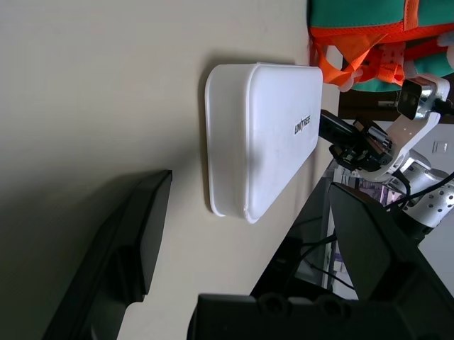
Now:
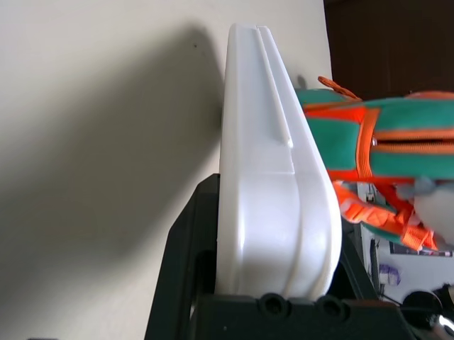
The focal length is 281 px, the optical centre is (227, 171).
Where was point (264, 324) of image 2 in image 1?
on the gripper
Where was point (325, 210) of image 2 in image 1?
moved
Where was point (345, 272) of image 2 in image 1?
on the gripper
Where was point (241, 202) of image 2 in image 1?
moved
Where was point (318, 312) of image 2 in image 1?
on the gripper
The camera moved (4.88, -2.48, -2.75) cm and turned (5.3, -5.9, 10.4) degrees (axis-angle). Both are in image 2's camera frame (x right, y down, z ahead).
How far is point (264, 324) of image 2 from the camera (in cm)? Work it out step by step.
In image 1: it moves with the camera, so can't triangulate
Estimated depth ≈ 5.8 cm
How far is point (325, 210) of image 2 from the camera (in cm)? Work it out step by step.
In image 1: it moved, so can't triangulate
Estimated depth ≈ 7.3 cm
